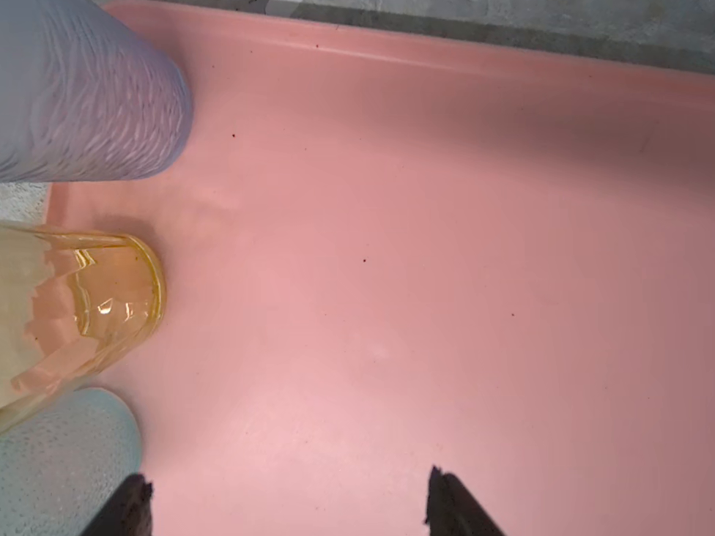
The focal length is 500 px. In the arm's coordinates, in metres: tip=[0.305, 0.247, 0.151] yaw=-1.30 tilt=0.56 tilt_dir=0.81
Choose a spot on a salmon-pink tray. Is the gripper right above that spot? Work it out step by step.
Salmon-pink tray: at (601, 285)
Where the gripper would land: (374, 338)
Offset right in the image ≈ 0.091 m
Offset up in the image ≈ 0.027 m
Image right, in the arm's axes = (cos(yaw), sin(yaw)) = (cos(-1.30), sin(-1.30)) = (0.267, -0.964)
Image up, in the arm's axes = (-sin(yaw), cos(yaw)) = (0.964, 0.267)
Move = offset right × image right + offset up × image up = 0.091 × (0.267, -0.964) + 0.027 × (0.964, 0.267) = (0.050, -0.081) m
New position = tip + move = (0.305, 0.247) + (0.050, -0.081) = (0.355, 0.166) m
Length of the move = √(0.050² + (-0.081)²) = 0.095 m
Lined up (within 0.02 m)? 0.095 ≥ 0.02, so no
